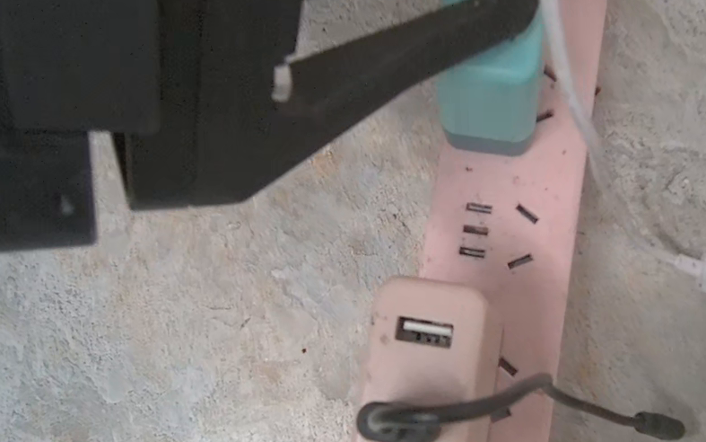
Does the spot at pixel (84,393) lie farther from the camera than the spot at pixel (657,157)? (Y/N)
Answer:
Y
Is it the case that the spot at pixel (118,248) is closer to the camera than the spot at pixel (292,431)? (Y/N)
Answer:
N
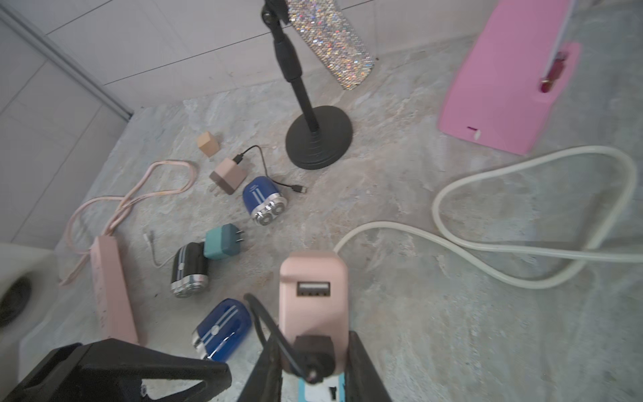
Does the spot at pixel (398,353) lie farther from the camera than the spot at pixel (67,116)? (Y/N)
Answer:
N
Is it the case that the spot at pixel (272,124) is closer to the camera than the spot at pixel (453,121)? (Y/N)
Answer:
N
